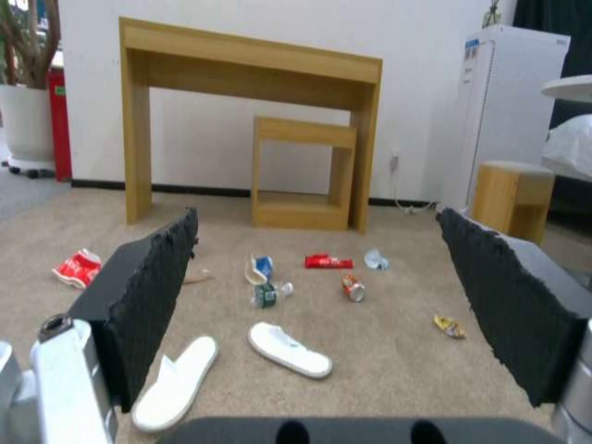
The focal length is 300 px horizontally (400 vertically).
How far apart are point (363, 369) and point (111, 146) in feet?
6.724

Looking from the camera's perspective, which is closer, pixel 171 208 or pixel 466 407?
pixel 466 407

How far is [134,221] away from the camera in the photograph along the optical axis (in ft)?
5.327

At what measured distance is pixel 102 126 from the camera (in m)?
2.040

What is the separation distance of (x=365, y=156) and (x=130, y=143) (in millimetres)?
1290

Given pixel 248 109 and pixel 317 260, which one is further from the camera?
pixel 248 109

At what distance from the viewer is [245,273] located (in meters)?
1.201

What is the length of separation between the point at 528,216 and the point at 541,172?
20.1 cm

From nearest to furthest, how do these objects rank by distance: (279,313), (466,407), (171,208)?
(466,407) < (279,313) < (171,208)

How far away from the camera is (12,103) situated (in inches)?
80.63

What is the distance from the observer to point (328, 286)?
1246 mm

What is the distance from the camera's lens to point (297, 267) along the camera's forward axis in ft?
4.470

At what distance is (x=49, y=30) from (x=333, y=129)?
6.930 ft

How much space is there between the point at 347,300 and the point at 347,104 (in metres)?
1.202

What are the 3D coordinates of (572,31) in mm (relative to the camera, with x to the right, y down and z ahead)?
(2372, -1232, 2584)

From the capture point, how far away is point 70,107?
6.521ft

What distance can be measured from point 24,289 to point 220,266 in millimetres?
659

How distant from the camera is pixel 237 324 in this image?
96.8 cm

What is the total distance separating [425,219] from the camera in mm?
2331

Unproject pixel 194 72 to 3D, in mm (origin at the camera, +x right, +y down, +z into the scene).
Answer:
(-612, -658, 1755)

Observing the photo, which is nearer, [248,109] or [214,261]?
[214,261]

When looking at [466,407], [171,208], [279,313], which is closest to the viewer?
[466,407]

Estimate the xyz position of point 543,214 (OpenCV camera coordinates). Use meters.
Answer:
(1.418, -0.029, 1.717)
